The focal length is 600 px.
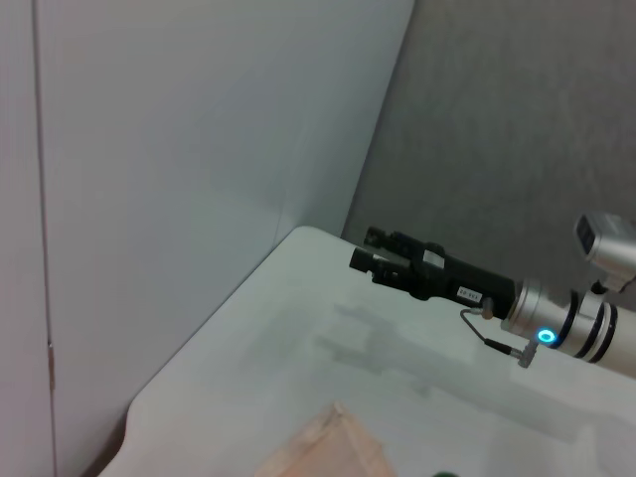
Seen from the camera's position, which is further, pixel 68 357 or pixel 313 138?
pixel 313 138

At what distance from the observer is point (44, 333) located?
384mm

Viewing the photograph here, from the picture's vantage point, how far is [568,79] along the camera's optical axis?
0.900m

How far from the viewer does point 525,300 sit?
1.704 ft

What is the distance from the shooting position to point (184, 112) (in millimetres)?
429

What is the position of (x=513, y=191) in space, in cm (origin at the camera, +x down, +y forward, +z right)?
(-8.4, 102.1, 33.8)

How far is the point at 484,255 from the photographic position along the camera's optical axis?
1.106m

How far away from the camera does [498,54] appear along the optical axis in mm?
922

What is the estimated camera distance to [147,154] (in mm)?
407

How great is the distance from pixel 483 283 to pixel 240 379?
0.251 metres

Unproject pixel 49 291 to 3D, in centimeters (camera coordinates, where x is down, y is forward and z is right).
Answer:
(3.1, 37.0, -15.9)

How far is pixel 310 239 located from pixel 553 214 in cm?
45.4

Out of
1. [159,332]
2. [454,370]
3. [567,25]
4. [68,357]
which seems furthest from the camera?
[567,25]

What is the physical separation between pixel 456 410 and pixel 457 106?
53.9cm

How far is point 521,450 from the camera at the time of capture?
605 mm

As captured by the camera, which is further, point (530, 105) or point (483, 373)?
point (530, 105)

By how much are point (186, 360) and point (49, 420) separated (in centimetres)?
18.0

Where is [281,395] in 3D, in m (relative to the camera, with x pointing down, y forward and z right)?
(0.151, 0.596, -0.029)

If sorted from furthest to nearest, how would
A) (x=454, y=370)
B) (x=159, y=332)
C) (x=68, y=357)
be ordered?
(x=454, y=370)
(x=159, y=332)
(x=68, y=357)

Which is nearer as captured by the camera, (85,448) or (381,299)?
(85,448)

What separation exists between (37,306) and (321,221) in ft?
2.050

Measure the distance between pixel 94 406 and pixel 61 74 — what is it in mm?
291

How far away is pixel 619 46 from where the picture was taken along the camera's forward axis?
0.854 metres
